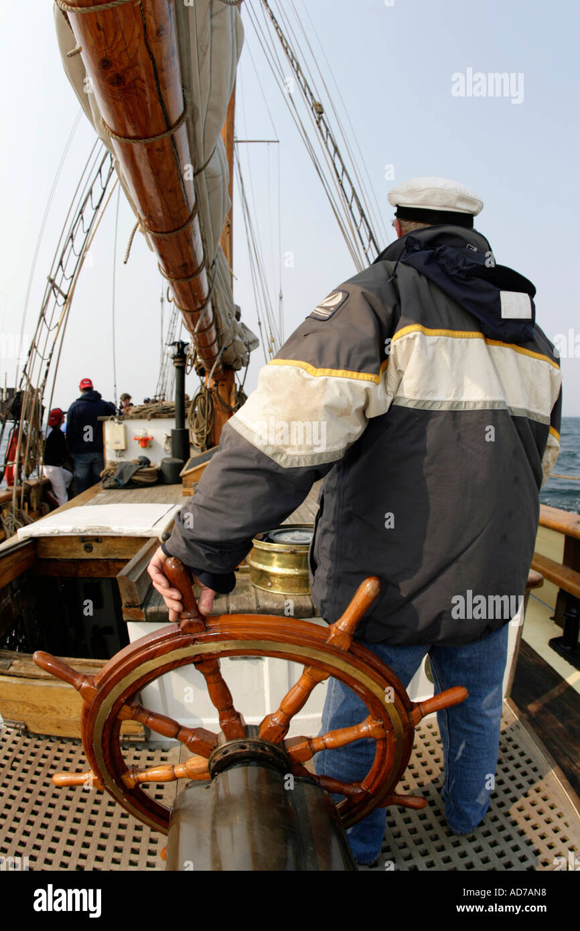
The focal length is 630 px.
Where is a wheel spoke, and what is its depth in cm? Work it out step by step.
Pixel: (314, 675)
Edge pixels: (267, 738), (377, 580)
Apparent size = √((377 − 267)² + (738 − 580)²) = 193 px
True size ≈ 43.5 cm
Depth = focal length × true size / apparent size = 630 × 43.5 / 193 = 142.0 cm
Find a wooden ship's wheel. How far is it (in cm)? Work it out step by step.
Pixel: (234, 735)
Edge pixels: (37, 665), (465, 694)
Apparent size = √((465 − 37)² + (694 − 665)²) = 429 px
True size ≈ 93.7 cm
Depth = focal length × true size / apparent size = 630 × 93.7 / 429 = 137.6 cm
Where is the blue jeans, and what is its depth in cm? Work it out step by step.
Pixel: (453, 723)
Edge pixels: (348, 838), (508, 625)
Apparent size = √((508 − 348)² + (838 − 625)²) = 266 px
True size ≈ 74.9 cm
Depth = focal length × true size / apparent size = 630 × 74.9 / 266 = 177.4 cm
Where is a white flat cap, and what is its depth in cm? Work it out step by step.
Pixel: (436, 195)
Edge pixels: (389, 191), (482, 201)
Apparent size = √((482 − 389)² + (201 − 191)²) = 94 px
True size ≈ 23.7 cm
Depth = focal length × true size / apparent size = 630 × 23.7 / 94 = 158.8 cm
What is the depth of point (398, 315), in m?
1.420
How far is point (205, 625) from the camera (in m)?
1.305
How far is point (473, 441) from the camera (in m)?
1.431
